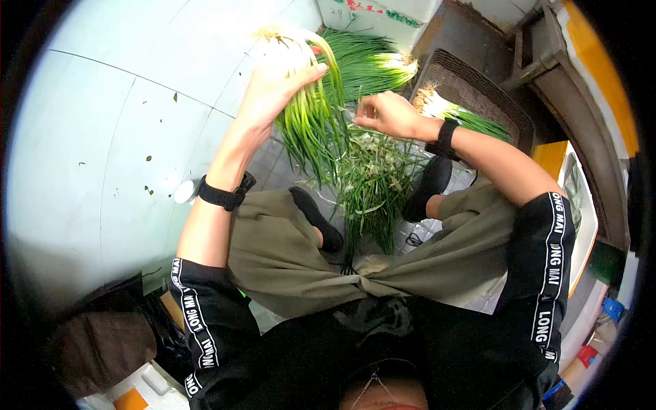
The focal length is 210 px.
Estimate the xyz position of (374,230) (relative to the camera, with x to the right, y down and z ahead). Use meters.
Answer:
(0.181, 0.094, 0.757)

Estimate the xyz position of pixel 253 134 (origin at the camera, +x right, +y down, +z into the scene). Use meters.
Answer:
(-0.083, -0.082, 0.223)

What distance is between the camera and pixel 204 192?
0.229 m

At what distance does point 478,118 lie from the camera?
63.6cm

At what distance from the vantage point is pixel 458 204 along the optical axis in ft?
1.264

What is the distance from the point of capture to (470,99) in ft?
2.119

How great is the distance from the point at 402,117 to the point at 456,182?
0.589 metres

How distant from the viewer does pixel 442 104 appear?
645 millimetres

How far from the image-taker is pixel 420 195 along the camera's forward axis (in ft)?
2.390

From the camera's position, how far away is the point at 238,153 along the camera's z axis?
8.94 inches

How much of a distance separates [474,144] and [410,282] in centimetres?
26.7

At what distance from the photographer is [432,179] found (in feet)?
2.331

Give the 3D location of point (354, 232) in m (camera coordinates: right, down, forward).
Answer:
(0.108, 0.105, 0.773)

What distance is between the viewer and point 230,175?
23.5 cm

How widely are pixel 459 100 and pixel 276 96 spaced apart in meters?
0.810

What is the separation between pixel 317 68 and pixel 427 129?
0.599 feet
